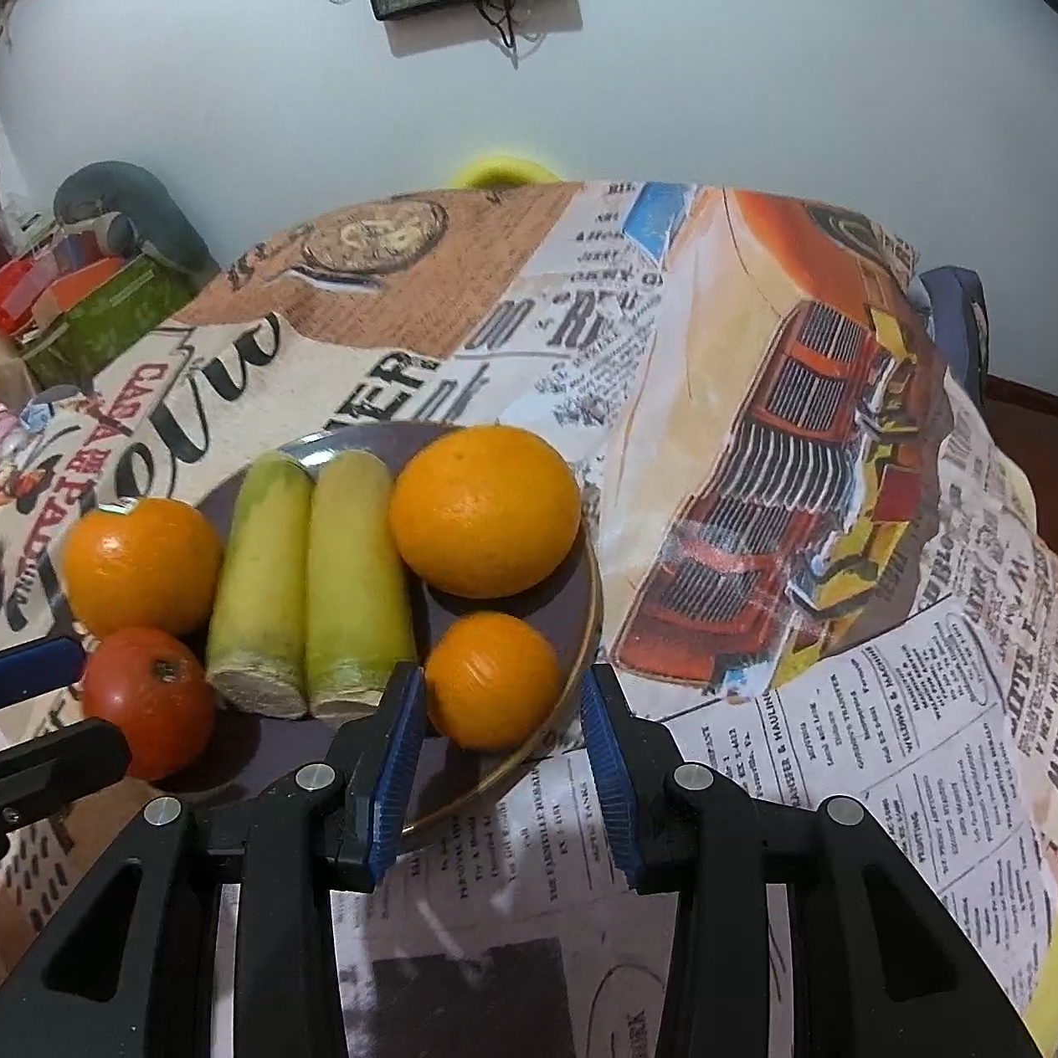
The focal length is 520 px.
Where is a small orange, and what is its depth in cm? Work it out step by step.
Pixel: (491, 679)
Edges: (451, 740), (529, 625)
Size in pixels = √((529 - 451)² + (740 - 625)²) = 139 px
Physical size ≈ 3.7 cm
Depth = focal length × physical size / size in pixels = 520 × 3.7 / 139 = 13.8 cm
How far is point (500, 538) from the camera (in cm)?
15.6
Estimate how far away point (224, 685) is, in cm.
14.3
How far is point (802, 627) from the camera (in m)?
0.153
